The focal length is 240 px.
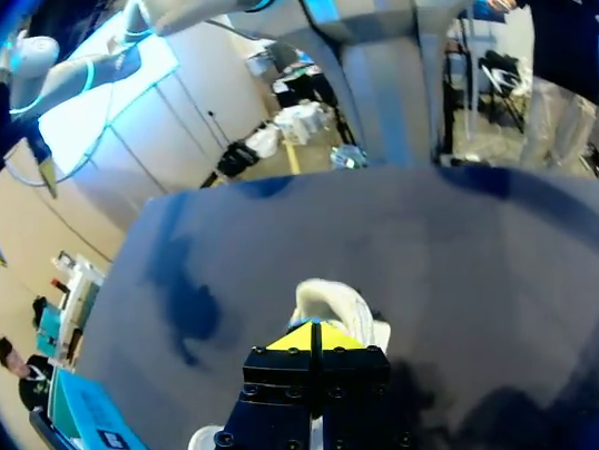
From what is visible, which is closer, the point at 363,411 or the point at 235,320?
the point at 363,411

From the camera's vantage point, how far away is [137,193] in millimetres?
1723

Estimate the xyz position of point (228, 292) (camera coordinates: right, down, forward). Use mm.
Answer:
(-119, 110, 368)

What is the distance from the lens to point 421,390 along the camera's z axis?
6.99 inches

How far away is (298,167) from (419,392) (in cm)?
191.4

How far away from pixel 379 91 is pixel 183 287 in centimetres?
66.6

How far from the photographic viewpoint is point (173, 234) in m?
0.56

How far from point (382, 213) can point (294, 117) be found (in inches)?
79.98

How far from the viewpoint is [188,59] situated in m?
1.73

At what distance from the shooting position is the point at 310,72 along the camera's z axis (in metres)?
2.11

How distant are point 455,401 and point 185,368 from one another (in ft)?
1.27

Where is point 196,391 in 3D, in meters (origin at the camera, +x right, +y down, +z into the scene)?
(-0.165, 0.251, 0.269)

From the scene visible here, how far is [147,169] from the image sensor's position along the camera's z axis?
176.3 centimetres

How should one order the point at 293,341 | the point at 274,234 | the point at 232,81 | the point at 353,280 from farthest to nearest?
the point at 232,81, the point at 274,234, the point at 353,280, the point at 293,341

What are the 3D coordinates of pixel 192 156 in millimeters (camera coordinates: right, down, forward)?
(-1080, -685, 2116)

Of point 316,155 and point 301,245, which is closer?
point 301,245

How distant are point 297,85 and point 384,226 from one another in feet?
7.78

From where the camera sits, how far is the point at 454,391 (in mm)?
159

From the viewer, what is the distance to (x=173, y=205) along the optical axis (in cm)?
67.9

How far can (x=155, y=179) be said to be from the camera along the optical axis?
1846mm

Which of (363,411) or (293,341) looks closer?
(363,411)

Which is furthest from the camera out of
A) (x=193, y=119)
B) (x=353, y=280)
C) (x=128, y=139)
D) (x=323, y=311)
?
(x=193, y=119)

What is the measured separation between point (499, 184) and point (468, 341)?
0.876 feet
